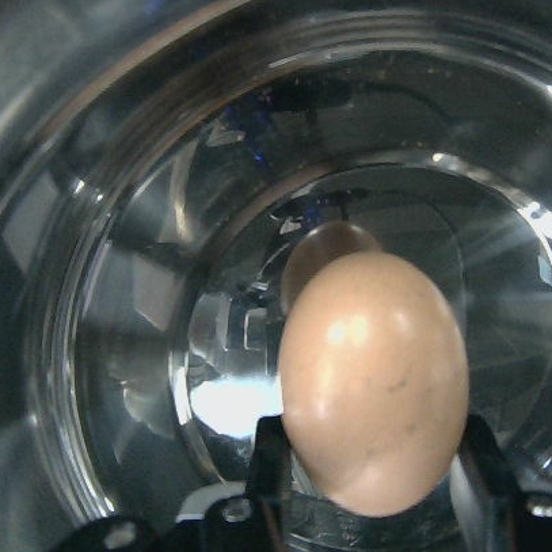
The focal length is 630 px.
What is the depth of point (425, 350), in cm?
13.4
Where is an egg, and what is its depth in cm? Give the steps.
Position in the image: (373, 361)
Opposite edges: (364, 253), (384, 514)
Apparent size = √((384 − 364)² + (514 − 253)²) = 262 px
Actual size ≈ 5.8 cm
Distance from the camera = focal length × actual size ÷ apparent size = 630 × 5.8 ÷ 262 = 13.9 cm
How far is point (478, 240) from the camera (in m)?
0.207
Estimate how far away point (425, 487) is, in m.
0.137
